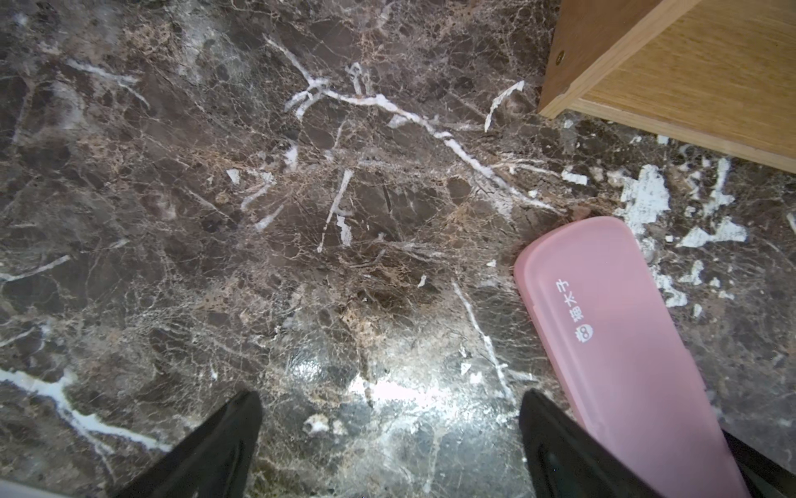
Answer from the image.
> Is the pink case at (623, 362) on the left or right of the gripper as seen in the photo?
right
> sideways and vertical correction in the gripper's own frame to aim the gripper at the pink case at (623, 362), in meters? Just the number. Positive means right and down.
(0.143, 0.047)
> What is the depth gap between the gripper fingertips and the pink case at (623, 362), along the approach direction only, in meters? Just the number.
0.060
